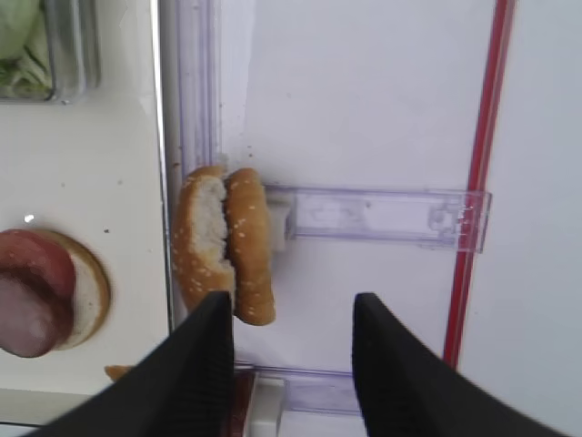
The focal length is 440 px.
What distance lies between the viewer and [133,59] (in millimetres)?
262

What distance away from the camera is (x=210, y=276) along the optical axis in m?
0.195

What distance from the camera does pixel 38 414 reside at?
321 millimetres

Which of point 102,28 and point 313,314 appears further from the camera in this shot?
point 313,314

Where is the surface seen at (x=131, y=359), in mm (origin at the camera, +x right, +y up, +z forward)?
(-116, -111, 321)

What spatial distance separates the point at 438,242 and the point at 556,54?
0.123m

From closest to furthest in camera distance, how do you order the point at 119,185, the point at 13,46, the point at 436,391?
the point at 436,391
the point at 13,46
the point at 119,185

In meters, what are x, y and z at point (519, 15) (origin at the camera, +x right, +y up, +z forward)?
(0.121, 0.101, 0.240)

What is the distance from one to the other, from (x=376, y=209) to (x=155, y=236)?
0.145m

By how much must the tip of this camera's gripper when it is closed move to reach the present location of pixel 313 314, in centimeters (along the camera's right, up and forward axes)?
(1.4, -4.2, 18.2)

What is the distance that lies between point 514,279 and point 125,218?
252mm

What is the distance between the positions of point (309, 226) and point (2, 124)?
20.3cm

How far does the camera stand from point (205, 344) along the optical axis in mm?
91

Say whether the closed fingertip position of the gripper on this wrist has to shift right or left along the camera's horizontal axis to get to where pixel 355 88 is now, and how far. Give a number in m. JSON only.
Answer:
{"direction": "right", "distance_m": 0.036}

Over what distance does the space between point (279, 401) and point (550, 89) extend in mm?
250

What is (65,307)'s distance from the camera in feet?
0.956

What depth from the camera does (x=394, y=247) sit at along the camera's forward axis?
0.928 feet

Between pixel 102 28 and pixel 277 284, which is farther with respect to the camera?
pixel 277 284

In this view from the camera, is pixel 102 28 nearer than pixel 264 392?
Yes

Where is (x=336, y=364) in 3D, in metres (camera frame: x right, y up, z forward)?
(0.030, -0.111, 0.311)

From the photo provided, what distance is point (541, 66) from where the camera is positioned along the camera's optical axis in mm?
246

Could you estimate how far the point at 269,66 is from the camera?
25.8 centimetres

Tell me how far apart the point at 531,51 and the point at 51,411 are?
0.391 metres

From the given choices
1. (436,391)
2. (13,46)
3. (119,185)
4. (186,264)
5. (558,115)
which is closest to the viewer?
(436,391)

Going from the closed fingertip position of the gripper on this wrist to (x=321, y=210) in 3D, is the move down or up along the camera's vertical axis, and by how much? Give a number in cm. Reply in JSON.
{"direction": "up", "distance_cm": 2.9}

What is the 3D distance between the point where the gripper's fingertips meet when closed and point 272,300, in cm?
10.5

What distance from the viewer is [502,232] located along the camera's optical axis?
0.274 m
